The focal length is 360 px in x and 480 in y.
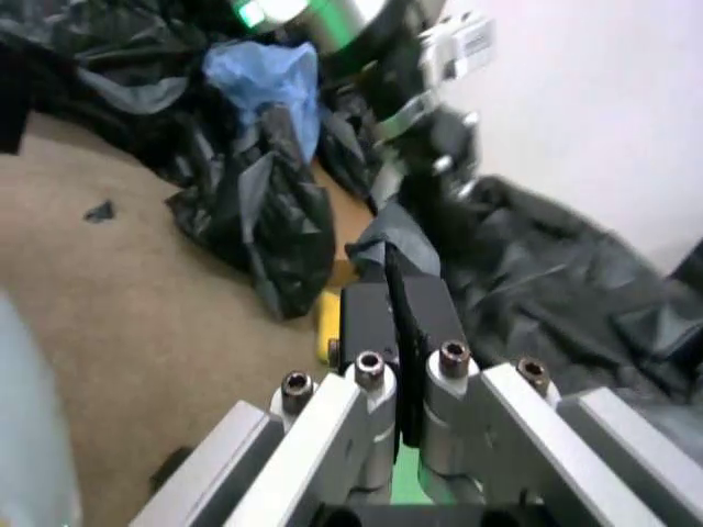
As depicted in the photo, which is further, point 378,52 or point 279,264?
point 279,264

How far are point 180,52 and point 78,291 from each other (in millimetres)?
402

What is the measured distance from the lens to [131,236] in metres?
0.61

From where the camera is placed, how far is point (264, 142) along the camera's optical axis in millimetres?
644

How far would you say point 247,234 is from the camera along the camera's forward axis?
0.59 metres

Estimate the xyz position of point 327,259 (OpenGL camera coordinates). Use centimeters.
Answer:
(-3.4, 1.0, -64.1)

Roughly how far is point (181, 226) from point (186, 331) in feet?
0.49

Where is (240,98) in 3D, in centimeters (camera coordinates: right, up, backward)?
(-24.0, 28.5, -80.0)

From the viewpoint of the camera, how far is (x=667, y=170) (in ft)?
1.51

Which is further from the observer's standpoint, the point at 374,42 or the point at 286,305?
the point at 286,305

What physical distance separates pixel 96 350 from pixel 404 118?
18.79 inches

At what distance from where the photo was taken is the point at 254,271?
0.61m

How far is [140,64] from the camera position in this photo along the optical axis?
0.66 metres

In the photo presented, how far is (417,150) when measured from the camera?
25.8 centimetres

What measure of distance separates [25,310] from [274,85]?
0.53 meters

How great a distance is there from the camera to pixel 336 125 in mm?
868

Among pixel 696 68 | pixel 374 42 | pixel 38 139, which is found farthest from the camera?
pixel 38 139

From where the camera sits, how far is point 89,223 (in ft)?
1.91

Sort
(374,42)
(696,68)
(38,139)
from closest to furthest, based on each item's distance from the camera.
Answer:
(374,42) → (696,68) → (38,139)

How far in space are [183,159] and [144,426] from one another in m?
0.41

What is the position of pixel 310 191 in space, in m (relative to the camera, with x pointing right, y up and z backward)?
(-0.063, 0.097, -0.612)

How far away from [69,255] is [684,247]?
0.85m

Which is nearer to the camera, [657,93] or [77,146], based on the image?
[657,93]
